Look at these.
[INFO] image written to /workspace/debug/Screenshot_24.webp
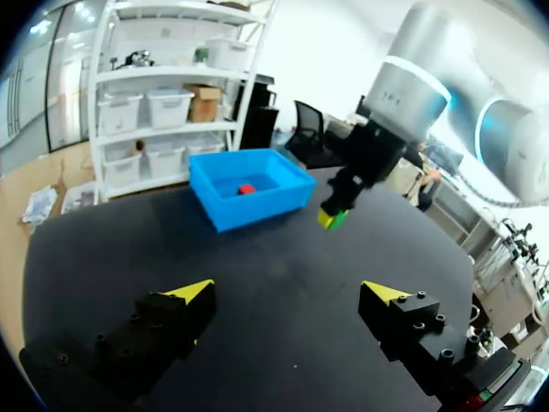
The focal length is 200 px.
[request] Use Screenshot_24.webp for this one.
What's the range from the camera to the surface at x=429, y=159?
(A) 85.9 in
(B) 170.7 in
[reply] A
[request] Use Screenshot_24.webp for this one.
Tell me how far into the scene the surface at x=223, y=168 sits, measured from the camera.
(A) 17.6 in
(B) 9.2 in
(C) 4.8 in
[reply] A
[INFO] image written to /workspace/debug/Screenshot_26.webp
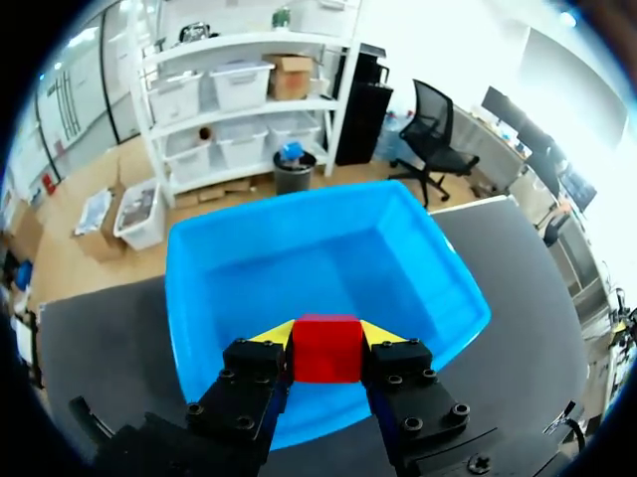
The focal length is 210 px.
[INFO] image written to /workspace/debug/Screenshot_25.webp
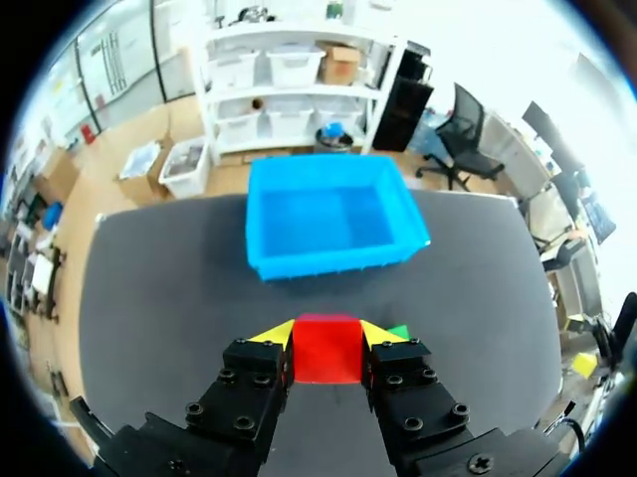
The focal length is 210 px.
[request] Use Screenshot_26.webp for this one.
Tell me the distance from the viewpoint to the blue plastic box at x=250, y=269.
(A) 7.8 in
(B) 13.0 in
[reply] A
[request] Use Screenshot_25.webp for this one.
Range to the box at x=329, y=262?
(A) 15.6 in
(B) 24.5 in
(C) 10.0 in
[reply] C
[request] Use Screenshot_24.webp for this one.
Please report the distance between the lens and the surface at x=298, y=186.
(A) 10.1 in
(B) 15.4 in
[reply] B
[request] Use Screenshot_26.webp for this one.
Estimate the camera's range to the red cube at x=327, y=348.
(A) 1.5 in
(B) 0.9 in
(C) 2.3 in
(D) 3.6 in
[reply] D
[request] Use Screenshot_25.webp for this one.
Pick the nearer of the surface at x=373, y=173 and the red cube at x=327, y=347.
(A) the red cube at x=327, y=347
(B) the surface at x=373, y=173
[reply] A
